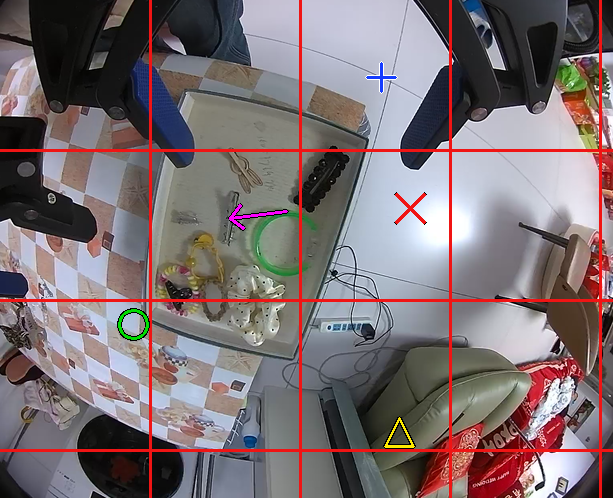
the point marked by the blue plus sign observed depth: 751 mm.
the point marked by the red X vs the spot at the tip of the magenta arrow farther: The point marked by the red X.
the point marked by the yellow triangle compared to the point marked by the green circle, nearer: The point marked by the green circle.
